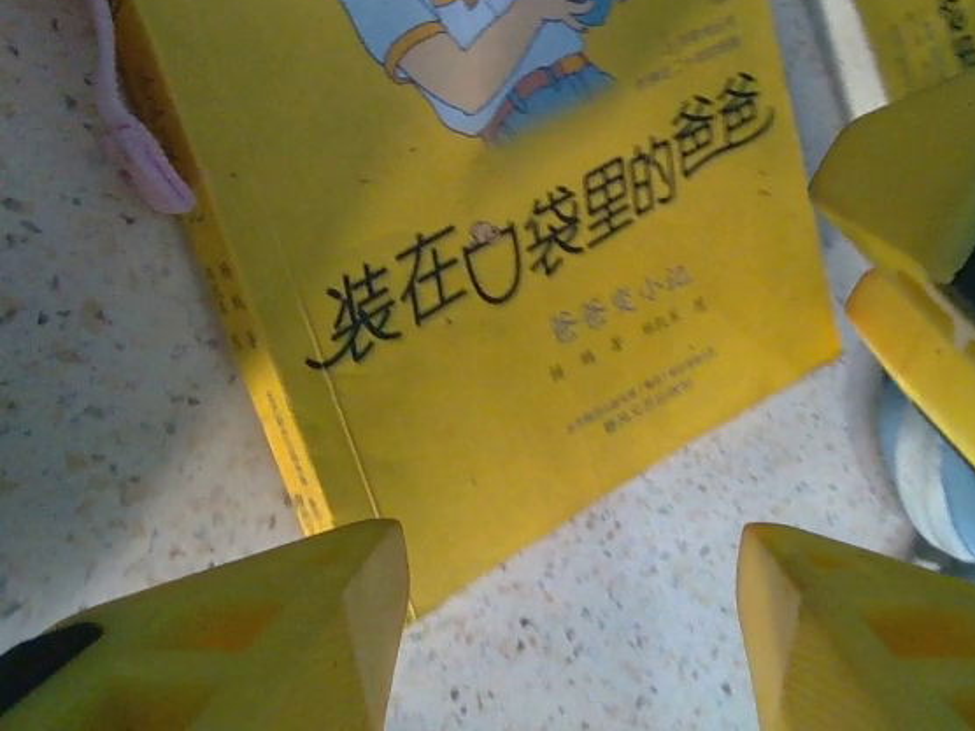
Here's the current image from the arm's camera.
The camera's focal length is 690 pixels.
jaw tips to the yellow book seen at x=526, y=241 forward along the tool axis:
6.4 centimeters
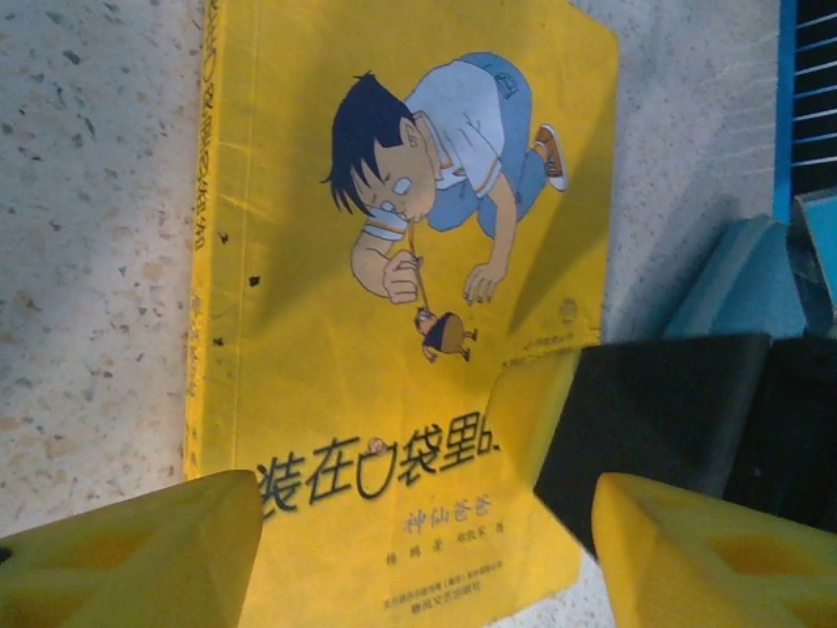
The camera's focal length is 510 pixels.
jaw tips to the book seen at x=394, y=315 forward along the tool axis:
5.7 centimeters
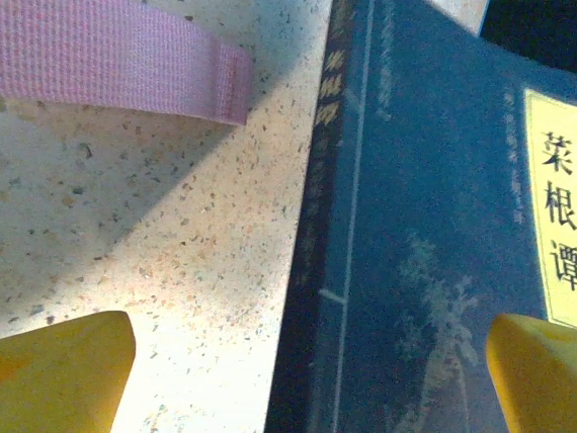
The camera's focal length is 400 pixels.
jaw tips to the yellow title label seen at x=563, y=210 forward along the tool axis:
6.1 centimeters
